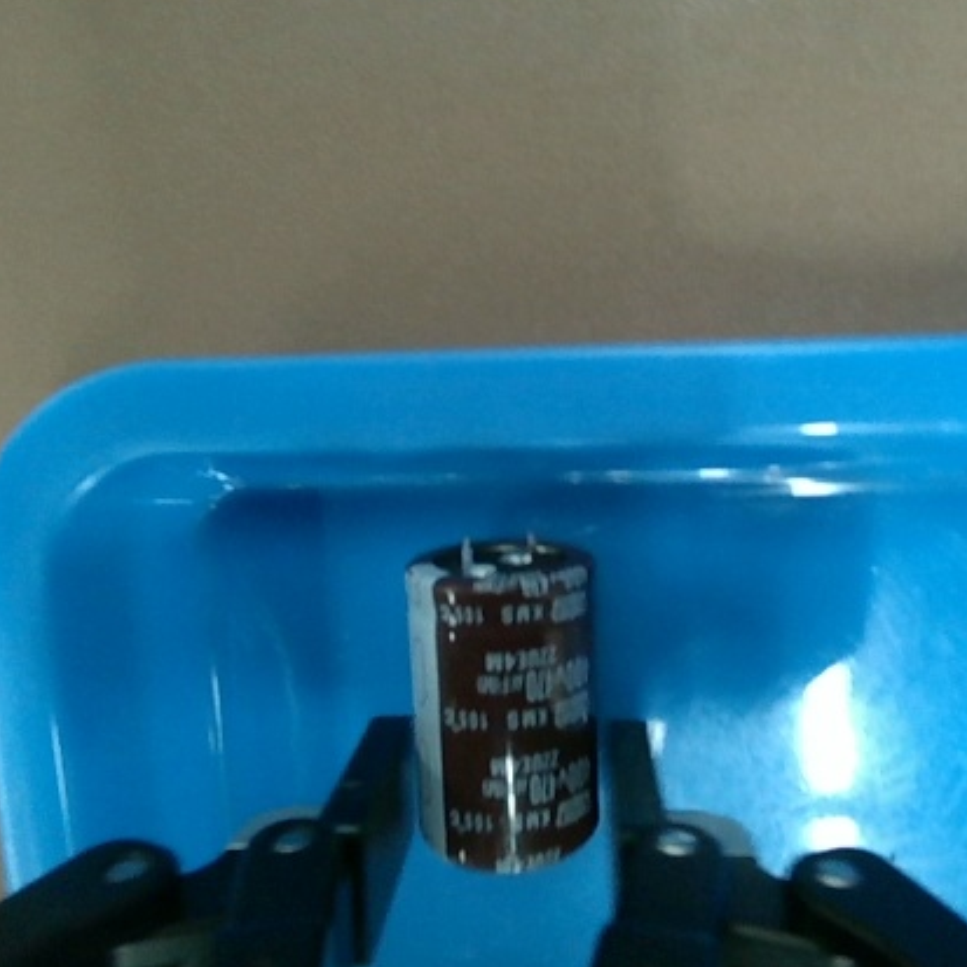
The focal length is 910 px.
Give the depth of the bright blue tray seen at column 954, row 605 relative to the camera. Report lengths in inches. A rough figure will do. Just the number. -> 6
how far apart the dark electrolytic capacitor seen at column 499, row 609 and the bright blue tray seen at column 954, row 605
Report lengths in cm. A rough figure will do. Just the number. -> 8
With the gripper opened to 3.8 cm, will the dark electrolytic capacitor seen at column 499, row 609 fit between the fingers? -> yep
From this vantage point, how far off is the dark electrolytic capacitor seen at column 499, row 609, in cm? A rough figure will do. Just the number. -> 13
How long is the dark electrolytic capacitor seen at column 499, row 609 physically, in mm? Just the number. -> 48
